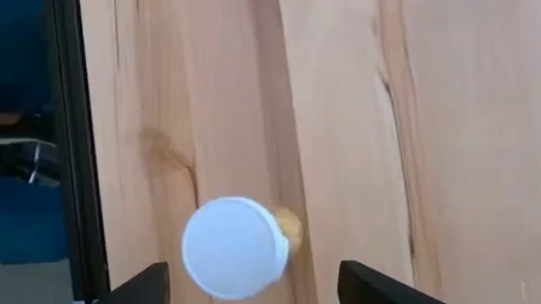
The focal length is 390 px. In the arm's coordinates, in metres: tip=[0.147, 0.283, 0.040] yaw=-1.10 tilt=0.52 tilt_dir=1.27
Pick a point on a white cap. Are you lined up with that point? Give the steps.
White cap: at (235, 241)
Going straight down, the gripper lands at: (261, 276)
Offset right in the picture ≈ -0.004 m
Offset up in the picture ≈ 0.010 m
Picture right, in the arm's axes = (cos(yaw), sin(yaw)) = (cos(-1.10), sin(-1.10)) = (0.454, -0.891)
Picture up, in the arm's axes = (-sin(yaw), cos(yaw)) = (0.891, 0.454)
Move = offset right × picture right + offset up × picture up = -0.004 × (0.454, -0.891) + 0.010 × (0.891, 0.454) = (0.007, 0.008) m
New position = tip + move = (0.147, 0.283) + (0.007, 0.008) = (0.154, 0.291) m
Distance to move = √(0.007² + 0.008²) = 0.011 m
Lined up (within 0.02 m)? 0.011 < 0.02, so yes
